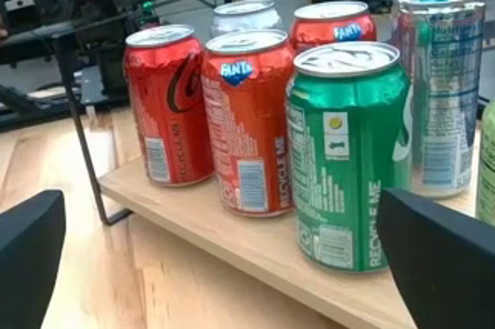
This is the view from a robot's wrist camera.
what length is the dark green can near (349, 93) 12.9 centimeters
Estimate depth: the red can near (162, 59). 36.9 centimeters
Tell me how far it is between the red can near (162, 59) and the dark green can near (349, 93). 16.0 centimeters
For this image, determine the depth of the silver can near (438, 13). 29.7 centimeters
